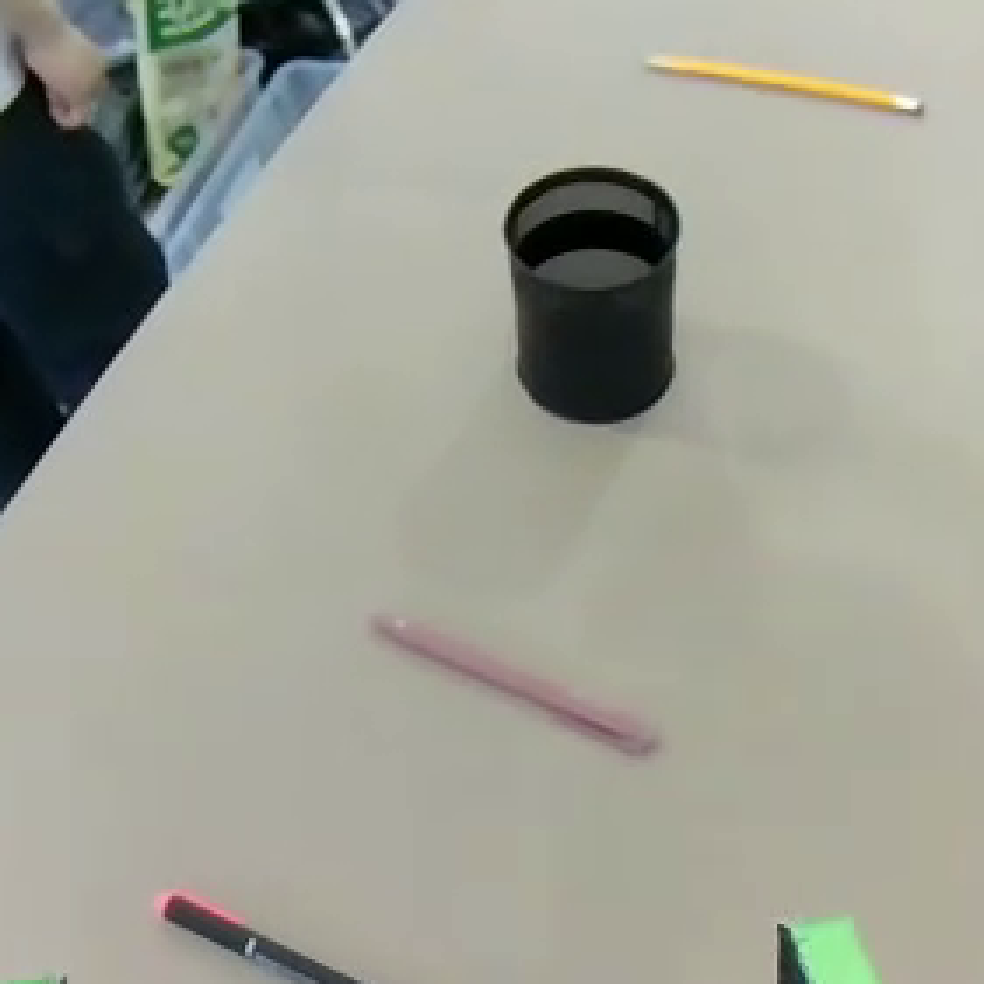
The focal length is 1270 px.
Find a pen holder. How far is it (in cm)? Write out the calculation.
Location: (590, 232)
Edges: (591, 169), (591, 421)
Span in the image = 421 - 169 = 252 px
Actual span ~ 12.6 cm
Distance from the camera = focal length * actual span / span in the image = 1270 * 12.6 / 252 = 63.5 cm
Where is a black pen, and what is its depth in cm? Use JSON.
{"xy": [176, 908], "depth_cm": 53.0}
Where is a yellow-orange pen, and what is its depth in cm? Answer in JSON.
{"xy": [667, 61], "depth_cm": 76.1}
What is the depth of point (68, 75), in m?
1.020
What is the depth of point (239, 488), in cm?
64.2
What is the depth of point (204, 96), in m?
1.962
